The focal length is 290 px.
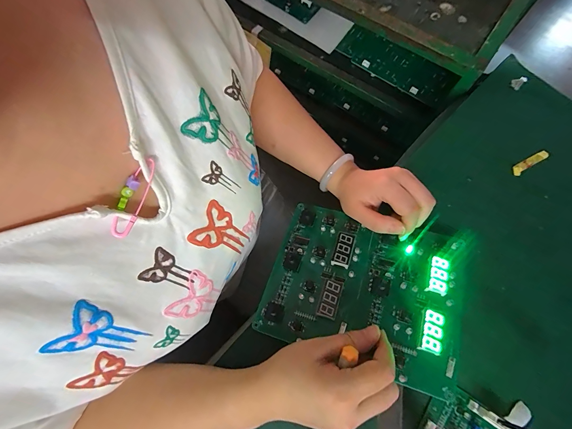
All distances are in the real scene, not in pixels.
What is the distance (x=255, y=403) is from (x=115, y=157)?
0.227m

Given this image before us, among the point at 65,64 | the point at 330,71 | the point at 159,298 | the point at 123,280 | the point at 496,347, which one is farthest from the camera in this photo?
the point at 330,71

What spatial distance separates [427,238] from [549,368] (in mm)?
180

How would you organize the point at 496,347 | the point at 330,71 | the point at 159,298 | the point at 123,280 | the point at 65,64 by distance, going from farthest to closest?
the point at 330,71 > the point at 496,347 > the point at 159,298 > the point at 123,280 > the point at 65,64

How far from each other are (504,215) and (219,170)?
346 millimetres

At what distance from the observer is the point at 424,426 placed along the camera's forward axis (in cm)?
29.4

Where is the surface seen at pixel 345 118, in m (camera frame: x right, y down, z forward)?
(0.141, -0.229, 0.691)

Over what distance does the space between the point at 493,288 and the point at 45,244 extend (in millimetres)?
421

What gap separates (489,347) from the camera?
31.8cm

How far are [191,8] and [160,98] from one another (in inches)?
2.90

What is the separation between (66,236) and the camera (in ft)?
0.593

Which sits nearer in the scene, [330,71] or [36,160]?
[36,160]

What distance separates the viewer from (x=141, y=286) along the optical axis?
22.5 cm

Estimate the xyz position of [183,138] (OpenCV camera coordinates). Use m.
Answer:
(-0.077, -0.058, 0.219)

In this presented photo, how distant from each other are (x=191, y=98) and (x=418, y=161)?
0.982 feet

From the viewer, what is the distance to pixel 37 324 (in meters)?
0.177

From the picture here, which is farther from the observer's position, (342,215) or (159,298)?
(342,215)

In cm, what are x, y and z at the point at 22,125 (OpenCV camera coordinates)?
(-13.5, -4.6, 14.9)

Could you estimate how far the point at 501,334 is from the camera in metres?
0.321

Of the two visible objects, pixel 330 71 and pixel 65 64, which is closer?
pixel 65 64

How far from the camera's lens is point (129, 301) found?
8.62 inches

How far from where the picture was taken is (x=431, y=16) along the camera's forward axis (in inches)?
16.94

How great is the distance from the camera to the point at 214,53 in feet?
0.774
